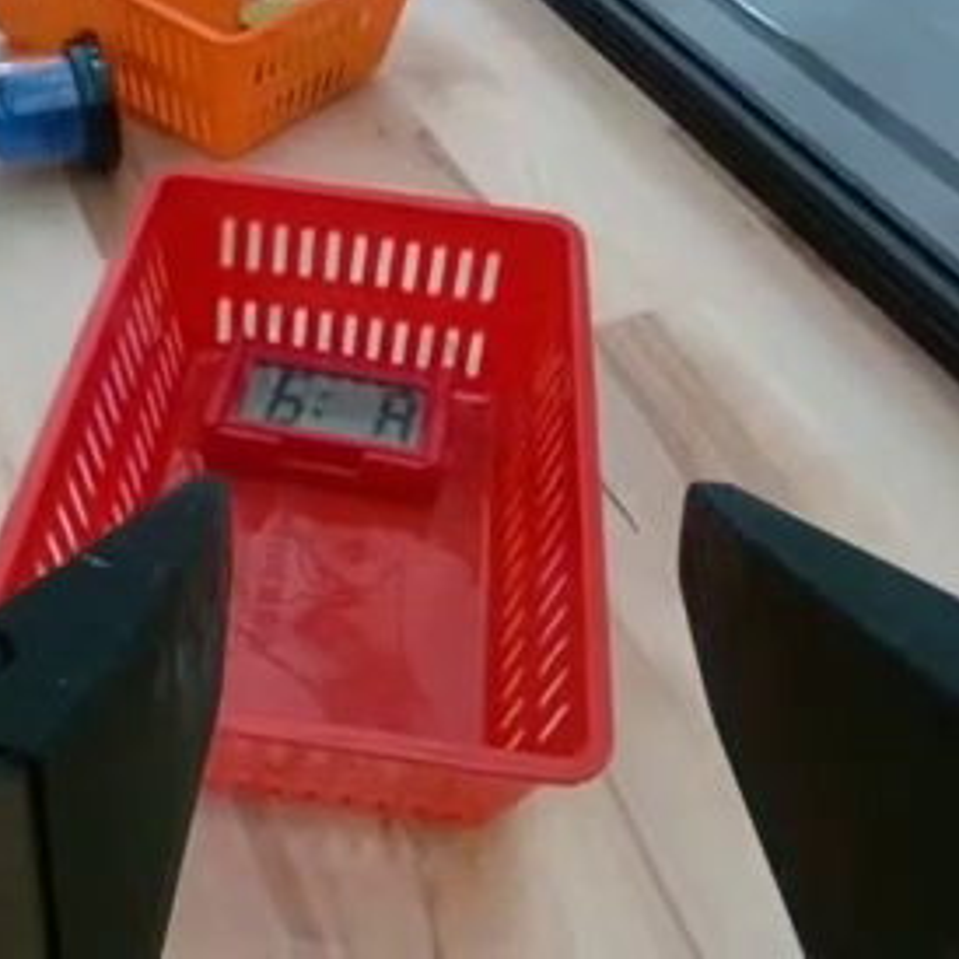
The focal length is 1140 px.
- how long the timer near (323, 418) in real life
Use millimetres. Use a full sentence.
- The longest side of the timer near (323, 418) is approximately 61mm.
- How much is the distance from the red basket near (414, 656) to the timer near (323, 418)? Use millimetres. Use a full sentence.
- The direct distance between the red basket near (414, 656) and the timer near (323, 418) works out to 66mm.
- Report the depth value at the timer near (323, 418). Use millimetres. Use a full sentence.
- From the lens, the timer near (323, 418) is about 296mm away.
